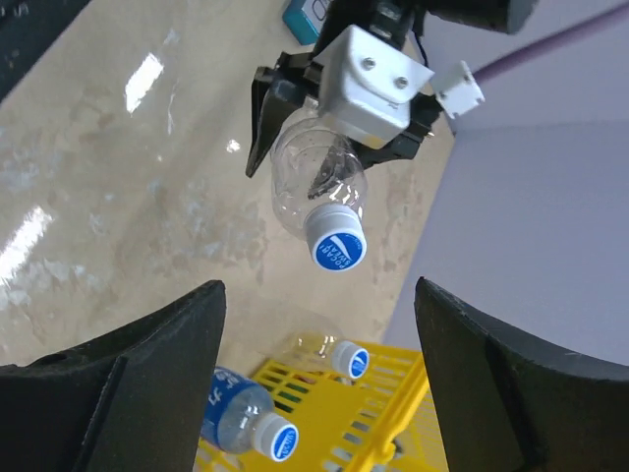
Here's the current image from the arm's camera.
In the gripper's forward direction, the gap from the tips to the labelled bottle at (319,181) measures 8.2 cm.
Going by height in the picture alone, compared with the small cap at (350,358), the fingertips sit higher.
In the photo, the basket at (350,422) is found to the right of the gripper.
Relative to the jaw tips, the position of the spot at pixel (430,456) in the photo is lower.
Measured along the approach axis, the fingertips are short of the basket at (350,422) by 3.1 cm.
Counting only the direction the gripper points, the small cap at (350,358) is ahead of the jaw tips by 6.4 cm.
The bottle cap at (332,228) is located 4.9 cm from the end effector's fingertips.
